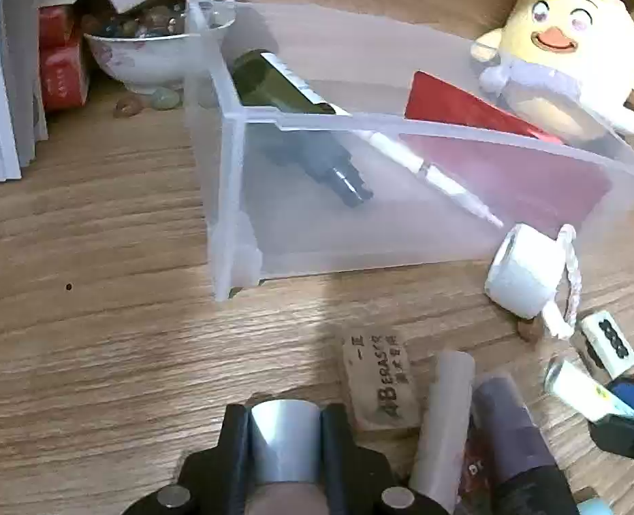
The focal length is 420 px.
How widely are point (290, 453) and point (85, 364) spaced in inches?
3.16

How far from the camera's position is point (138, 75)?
0.789ft

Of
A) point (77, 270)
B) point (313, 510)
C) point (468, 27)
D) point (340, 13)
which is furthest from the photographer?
point (468, 27)

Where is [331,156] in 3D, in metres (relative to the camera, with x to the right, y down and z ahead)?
(0.005, -0.031, 0.125)

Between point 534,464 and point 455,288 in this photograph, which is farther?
point 455,288

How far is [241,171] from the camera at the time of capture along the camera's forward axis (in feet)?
0.385

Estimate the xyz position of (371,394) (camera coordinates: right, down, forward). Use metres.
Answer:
(0.018, 0.044, 0.131)

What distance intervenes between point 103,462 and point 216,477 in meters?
0.054

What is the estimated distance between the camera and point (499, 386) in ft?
0.446

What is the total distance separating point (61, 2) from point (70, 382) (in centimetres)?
20.9

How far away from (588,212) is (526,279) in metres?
0.084

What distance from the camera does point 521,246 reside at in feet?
0.542

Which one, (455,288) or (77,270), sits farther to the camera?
(455,288)

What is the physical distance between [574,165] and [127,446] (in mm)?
211

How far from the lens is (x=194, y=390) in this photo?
13.1cm

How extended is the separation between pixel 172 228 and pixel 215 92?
0.083m

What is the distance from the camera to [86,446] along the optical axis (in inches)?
4.23

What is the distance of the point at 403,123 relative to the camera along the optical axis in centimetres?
12.4

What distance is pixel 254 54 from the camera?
0.193 m

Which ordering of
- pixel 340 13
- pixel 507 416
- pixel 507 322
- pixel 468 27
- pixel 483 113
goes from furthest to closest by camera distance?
pixel 468 27 → pixel 340 13 → pixel 483 113 → pixel 507 322 → pixel 507 416

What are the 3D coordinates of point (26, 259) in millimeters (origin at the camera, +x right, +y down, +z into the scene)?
(-127, -3, 152)

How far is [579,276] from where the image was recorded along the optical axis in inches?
8.49
